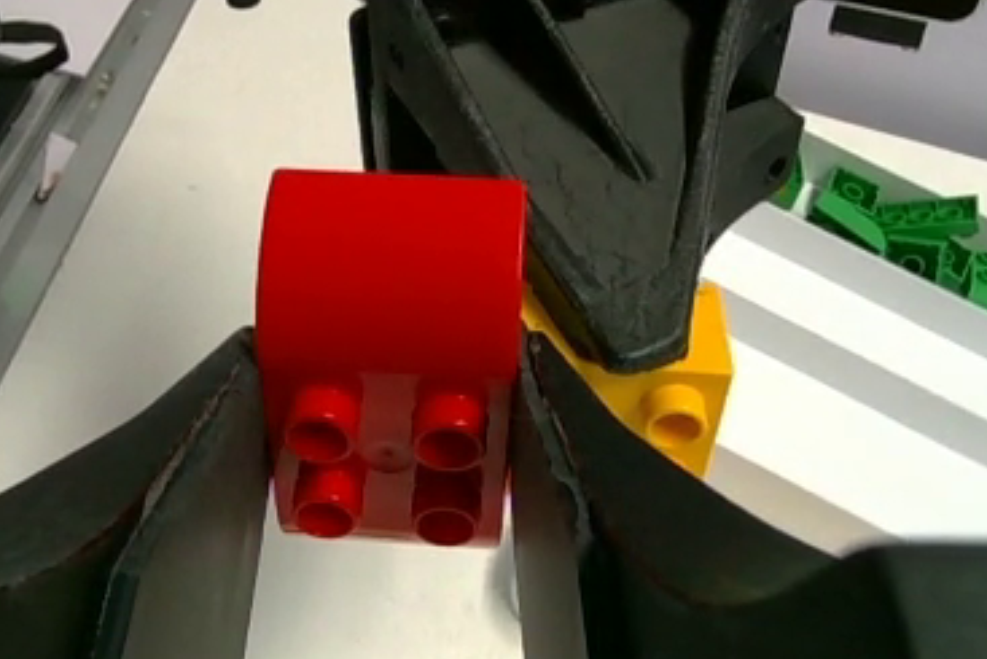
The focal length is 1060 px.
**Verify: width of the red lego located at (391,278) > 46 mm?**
No

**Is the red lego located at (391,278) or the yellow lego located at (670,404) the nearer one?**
It looks like the red lego is nearer.

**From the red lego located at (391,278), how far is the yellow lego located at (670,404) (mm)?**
Around 54 mm.

